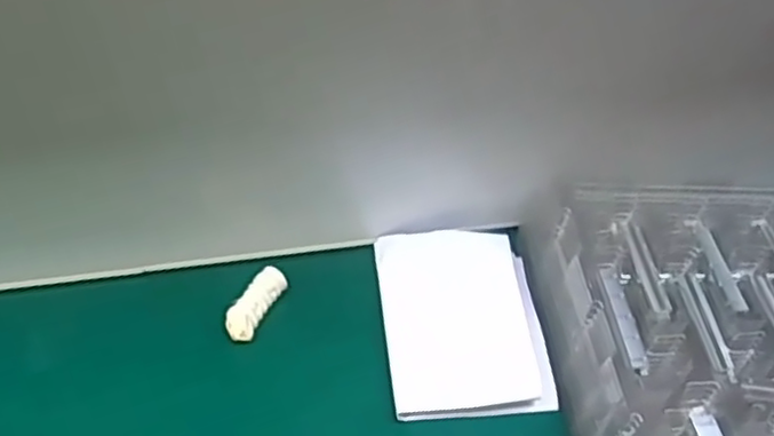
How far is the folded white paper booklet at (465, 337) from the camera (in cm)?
52.9
